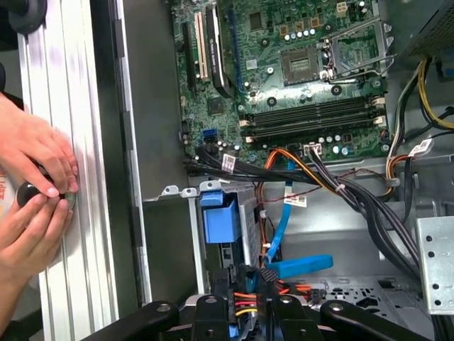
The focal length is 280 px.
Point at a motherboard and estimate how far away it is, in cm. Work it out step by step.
Location: (286, 74)
Edge pixels: (179, 82), (386, 82)
Size in the image = 386 − 179 = 207 px
Physical size ≈ 25.3 cm
Depth = focal length × physical size ÷ size in the image = 280 × 25.3 ÷ 207 = 34.2 cm
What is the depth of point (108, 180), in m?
0.222
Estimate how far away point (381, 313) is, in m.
0.261
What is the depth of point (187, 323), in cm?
10.8
